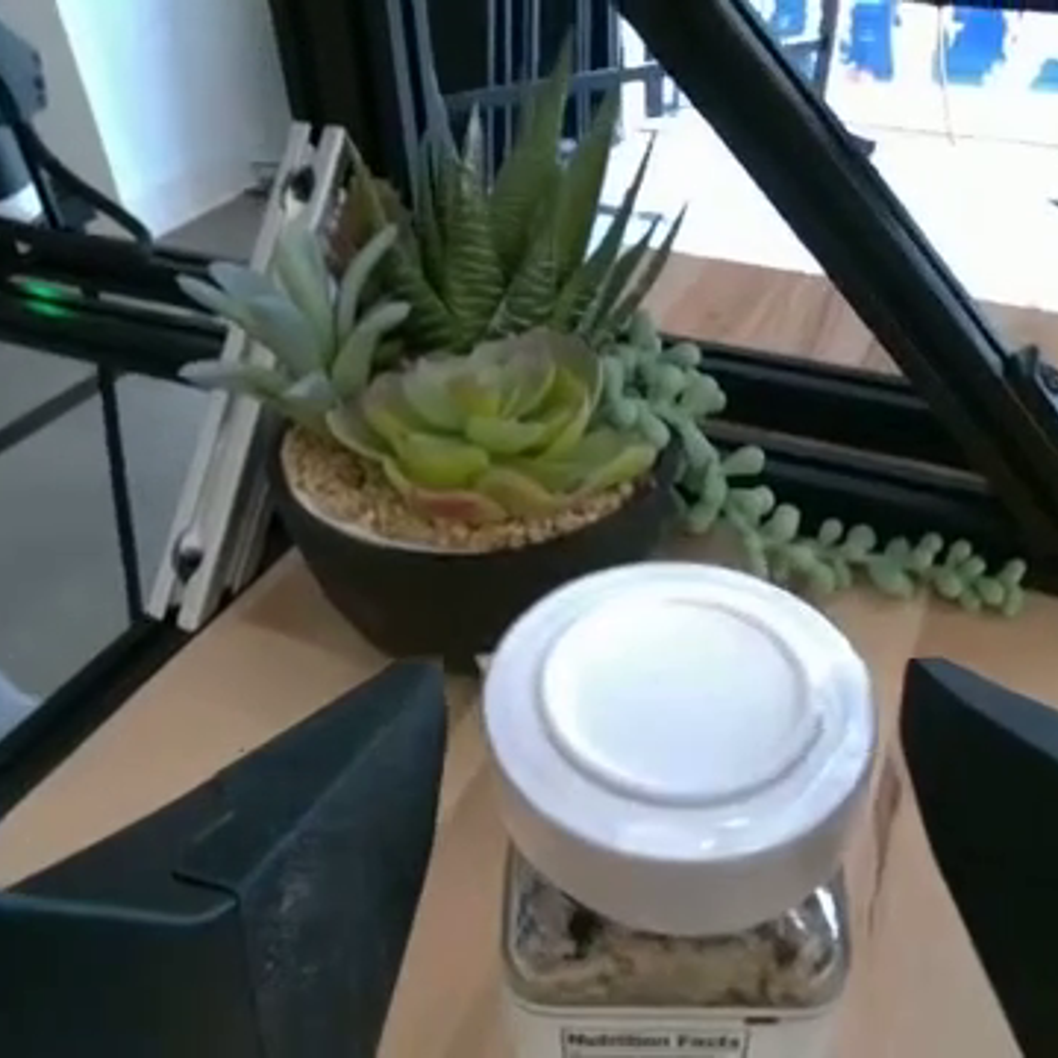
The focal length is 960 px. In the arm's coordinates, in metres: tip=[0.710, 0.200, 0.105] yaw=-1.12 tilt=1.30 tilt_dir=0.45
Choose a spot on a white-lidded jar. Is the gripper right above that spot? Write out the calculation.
White-lidded jar: pixel (668, 706)
Where the gripper would land: (681, 695)
Gap right in the image ≈ -0.002 m
Gap up in the image ≈ -0.004 m
Image right, in the arm's axes = (cos(yaw), sin(yaw)) = (cos(-1.12), sin(-1.12)) = (0.436, -0.900)
Image up, in the arm's axes = (-sin(yaw), cos(yaw)) = (0.900, 0.436)
Move = gap right × image right + gap up × image up = -0.002 × (0.436, -0.900) + (-0.004) × (0.900, 0.436) = (-0.004, 0.000) m
Target = tip + move = (0.710, 0.200) + (-0.004, 0.000) = (0.706, 0.200) m
Distance to move = √((-0.004)² + 0.000²) = 0.004 m
Lined up (within 0.02 m)? 0.004 < 0.02, so yes
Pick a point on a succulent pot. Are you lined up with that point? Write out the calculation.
Succulent pot: pixel (471, 468)
Where the gripper would land: (681, 695)
Gap right in the image ≈ -0.035 m
Gap up in the image ≈ 0.093 m
Image right, in the arm's axes = (cos(yaw), sin(yaw)) = (cos(-1.12), sin(-1.12)) = (0.436, -0.900)
Image up, in the arm's axes = (-sin(yaw), cos(yaw)) = (0.900, 0.436)
Move = gap right × image right + gap up × image up = -0.035 × (0.436, -0.900) + 0.093 × (0.900, 0.436) = (0.068, 0.072) m
Target = tip + move = (0.710, 0.200) + (0.068, 0.072) = (0.778, 0.272) m
Distance to move = √(0.068² + 0.072²) = 0.099 m
Lined up (within 0.02 m)? 0.099 ≥ 0.02, so no
